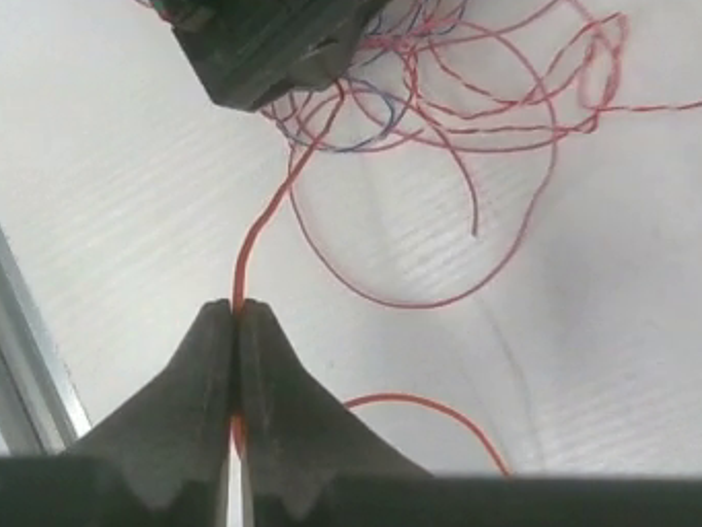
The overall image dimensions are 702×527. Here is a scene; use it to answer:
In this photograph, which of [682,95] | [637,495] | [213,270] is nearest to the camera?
[637,495]

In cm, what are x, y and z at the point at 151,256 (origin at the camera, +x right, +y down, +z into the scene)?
(-8.1, -0.3, 32.5)

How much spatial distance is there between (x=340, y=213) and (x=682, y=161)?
119 mm

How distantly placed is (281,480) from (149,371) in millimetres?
262

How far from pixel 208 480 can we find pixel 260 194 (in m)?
0.244

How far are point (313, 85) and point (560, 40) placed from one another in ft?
0.306

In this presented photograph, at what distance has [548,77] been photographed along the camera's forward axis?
0.299 m

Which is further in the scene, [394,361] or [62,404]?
[62,404]

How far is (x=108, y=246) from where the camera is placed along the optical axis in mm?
328

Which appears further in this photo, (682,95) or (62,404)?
(62,404)

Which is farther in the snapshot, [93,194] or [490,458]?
[93,194]

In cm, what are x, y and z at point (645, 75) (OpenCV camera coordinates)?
(10.2, -6.6, 29.3)

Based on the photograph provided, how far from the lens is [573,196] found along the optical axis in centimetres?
29.7

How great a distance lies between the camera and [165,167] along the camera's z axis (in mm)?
324

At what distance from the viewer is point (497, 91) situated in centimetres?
30.2

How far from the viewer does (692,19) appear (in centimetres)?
29.1

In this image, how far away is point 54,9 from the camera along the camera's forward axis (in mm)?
335

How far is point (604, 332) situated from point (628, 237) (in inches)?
1.34

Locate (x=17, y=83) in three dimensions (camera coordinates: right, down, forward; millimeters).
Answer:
(-145, -80, 337)

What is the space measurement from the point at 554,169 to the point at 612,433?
94mm

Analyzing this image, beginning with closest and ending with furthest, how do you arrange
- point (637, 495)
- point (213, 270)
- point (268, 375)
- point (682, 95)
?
point (637, 495) < point (268, 375) < point (682, 95) < point (213, 270)

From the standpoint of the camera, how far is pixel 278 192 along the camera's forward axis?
0.316 m

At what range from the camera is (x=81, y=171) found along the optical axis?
1.087 ft
